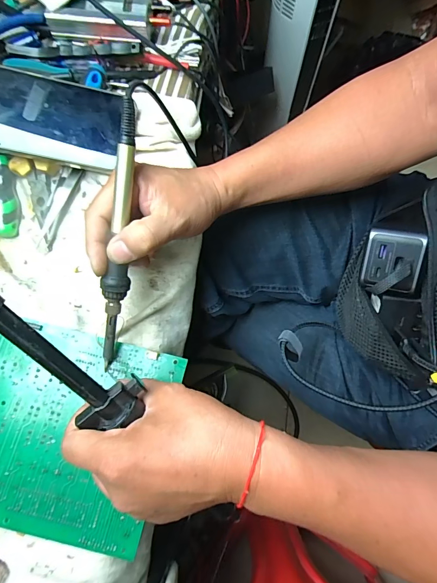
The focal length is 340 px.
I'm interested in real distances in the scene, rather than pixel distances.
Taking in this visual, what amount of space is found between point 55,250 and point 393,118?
0.328 metres

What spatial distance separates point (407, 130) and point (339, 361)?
0.245m

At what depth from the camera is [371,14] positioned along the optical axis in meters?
1.125

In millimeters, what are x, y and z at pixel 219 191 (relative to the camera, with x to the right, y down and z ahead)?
(1, -87, 300)

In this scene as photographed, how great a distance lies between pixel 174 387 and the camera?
0.245 metres

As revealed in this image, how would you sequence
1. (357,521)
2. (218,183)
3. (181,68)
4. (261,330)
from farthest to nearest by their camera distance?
(261,330) → (181,68) → (218,183) → (357,521)

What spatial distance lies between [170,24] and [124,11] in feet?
0.158

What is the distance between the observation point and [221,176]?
0.992 feet

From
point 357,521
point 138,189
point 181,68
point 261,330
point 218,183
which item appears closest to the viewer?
point 357,521

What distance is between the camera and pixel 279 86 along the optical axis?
2.568 ft

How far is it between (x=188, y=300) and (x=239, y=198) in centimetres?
11.2

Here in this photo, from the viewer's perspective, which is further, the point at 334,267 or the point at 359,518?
the point at 334,267

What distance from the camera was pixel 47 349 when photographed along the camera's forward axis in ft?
0.673

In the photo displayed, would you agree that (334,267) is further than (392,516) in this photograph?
Yes

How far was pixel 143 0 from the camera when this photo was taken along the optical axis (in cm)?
36.8

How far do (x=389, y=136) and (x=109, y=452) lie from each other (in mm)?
332

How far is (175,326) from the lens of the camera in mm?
347

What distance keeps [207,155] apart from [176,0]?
39.2 cm

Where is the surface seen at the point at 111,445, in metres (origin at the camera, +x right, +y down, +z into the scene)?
(-0.065, 0.093, 0.207)

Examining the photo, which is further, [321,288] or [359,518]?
[321,288]

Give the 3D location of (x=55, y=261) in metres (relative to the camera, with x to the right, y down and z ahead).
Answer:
(-0.154, -0.028, 0.327)

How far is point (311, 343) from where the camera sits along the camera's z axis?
16.48 inches

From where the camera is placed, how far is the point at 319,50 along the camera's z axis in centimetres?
70.2
